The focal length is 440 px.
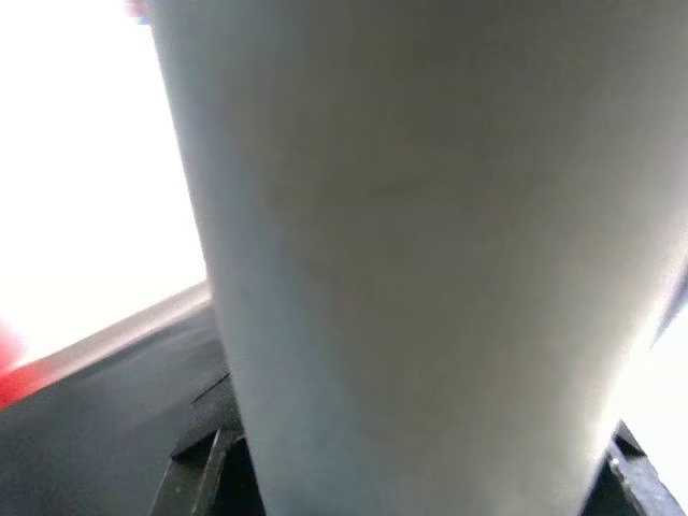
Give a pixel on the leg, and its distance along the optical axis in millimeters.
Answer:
(407, 270), 43 millimeters

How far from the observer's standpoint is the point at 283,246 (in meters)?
0.04

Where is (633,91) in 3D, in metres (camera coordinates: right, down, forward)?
(0.026, -0.014, 0.038)

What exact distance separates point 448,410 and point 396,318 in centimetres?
1.5

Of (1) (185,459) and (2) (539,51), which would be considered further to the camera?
(1) (185,459)

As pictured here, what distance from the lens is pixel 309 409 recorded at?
0.06 metres

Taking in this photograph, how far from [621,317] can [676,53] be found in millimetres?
28

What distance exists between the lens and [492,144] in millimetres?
38

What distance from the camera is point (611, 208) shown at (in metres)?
0.04

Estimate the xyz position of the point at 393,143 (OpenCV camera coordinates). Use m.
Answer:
(0.005, -0.010, 0.038)

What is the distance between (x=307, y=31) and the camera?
36 millimetres

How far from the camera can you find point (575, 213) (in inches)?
1.63

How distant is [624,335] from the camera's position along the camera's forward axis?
0.05 meters

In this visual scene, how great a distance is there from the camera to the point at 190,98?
43 mm

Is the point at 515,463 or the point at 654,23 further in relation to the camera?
the point at 515,463

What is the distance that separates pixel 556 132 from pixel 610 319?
2.4 centimetres

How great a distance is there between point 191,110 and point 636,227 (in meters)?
0.05
